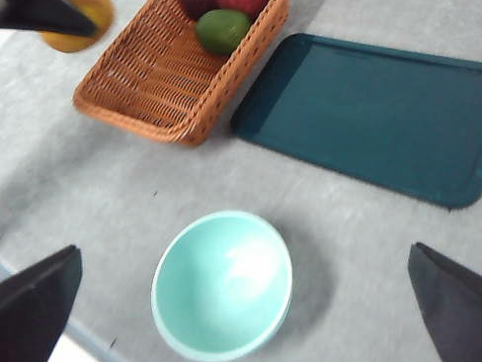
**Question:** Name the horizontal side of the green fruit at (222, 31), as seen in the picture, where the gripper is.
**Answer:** right

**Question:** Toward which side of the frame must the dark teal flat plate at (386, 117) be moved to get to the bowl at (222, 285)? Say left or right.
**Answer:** left

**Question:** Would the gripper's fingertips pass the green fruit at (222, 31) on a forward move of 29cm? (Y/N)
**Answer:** N

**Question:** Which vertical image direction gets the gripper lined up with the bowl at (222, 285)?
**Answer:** down

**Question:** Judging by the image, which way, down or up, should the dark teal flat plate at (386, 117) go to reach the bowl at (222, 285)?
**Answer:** down

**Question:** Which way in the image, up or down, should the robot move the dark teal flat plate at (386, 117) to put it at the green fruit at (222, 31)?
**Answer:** up

